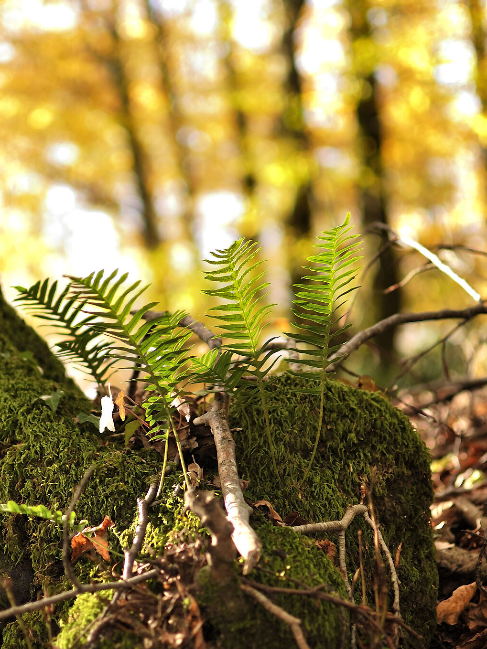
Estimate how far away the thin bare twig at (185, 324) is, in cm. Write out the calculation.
Endpoints: (146, 311), (221, 345)
Real size ≈ 9.3 cm
Size in pixels = √((221 − 146)² + (345 − 311)²) = 82 px
Focal length ≈ 1660 px
Depth = focal length × real size ÷ size in pixels = 1660 × 9.3 ÷ 82 = 188.3 cm
